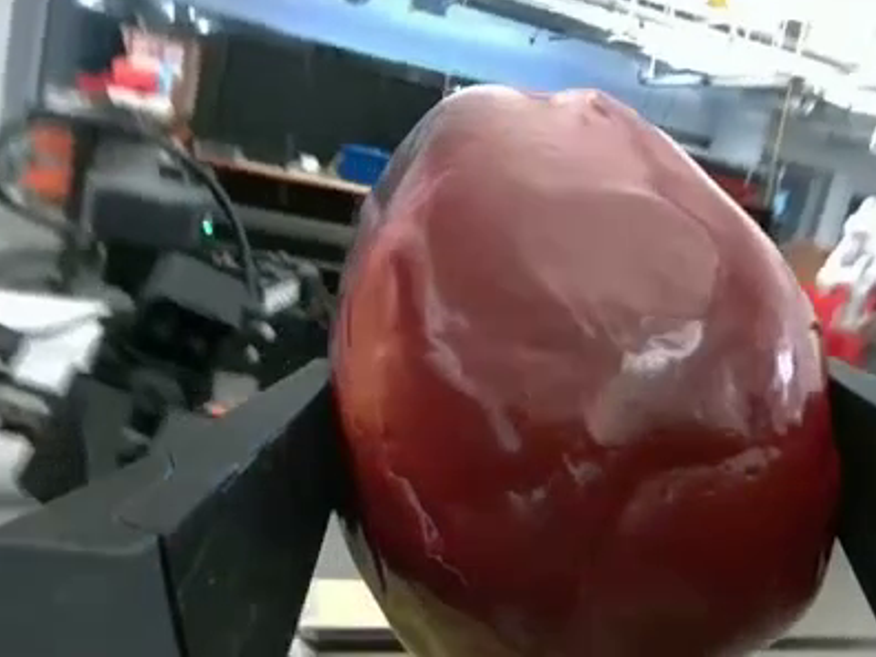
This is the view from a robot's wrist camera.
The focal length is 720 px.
**Robot, is the apple at (580, 374) under 5.5 cm from your finger tips? (yes/no)**
Yes.

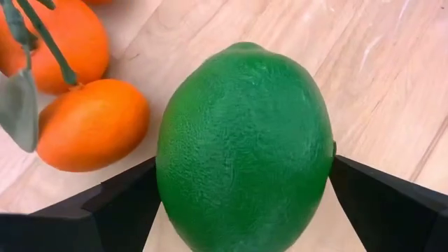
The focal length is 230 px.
**Robot, is the green lime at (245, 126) under 8 cm from your finger tips? (yes/no)**
Yes.

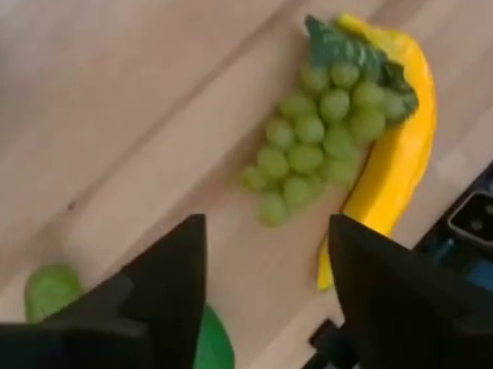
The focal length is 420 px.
**Robot, is the lime under 37 cm from your finger tips? (yes/no)**
Yes.

